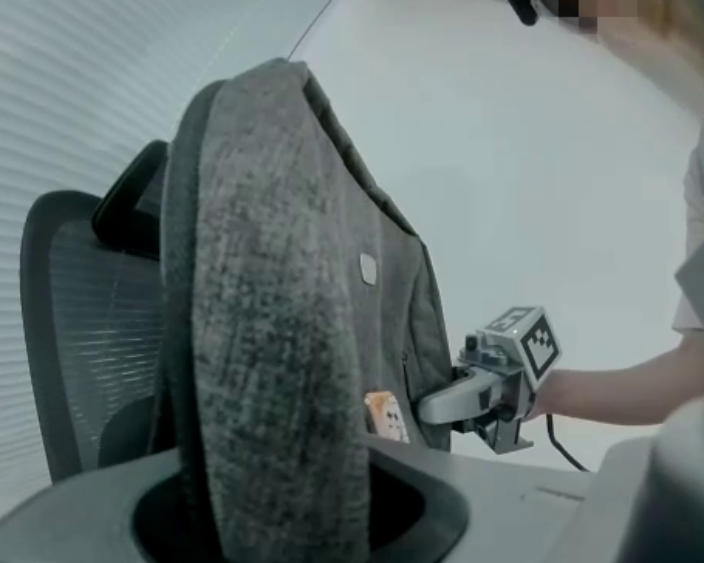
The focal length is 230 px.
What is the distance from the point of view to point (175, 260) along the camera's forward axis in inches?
2.41

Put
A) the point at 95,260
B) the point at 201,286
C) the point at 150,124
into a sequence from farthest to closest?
the point at 150,124, the point at 95,260, the point at 201,286

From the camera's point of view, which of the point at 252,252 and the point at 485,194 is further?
the point at 485,194

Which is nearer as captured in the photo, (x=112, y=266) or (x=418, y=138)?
(x=112, y=266)

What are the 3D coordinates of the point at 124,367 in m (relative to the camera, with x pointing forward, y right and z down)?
(0.205, -0.302, 0.107)

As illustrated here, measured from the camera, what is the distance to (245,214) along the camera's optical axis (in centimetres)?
7.0

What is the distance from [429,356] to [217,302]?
10.39 inches

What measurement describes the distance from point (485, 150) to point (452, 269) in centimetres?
41.5

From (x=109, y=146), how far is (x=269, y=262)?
0.427 metres

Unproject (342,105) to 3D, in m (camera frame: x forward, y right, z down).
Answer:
(0.788, -0.006, -0.646)

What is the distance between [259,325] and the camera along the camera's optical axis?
63 mm

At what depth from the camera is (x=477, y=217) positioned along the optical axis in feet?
2.262

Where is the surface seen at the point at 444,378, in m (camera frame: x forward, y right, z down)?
(0.269, 0.117, 0.113)

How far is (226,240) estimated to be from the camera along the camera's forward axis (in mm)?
65

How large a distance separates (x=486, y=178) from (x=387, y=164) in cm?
30.8

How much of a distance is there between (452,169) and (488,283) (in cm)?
36.0

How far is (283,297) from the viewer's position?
0.222ft

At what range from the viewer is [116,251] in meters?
0.225

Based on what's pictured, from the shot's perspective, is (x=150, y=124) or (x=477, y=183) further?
(x=477, y=183)

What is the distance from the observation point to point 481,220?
2.251 feet

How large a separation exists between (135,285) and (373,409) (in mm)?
353

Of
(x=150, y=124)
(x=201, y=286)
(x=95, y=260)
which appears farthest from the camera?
(x=150, y=124)

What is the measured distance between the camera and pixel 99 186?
0.744 ft
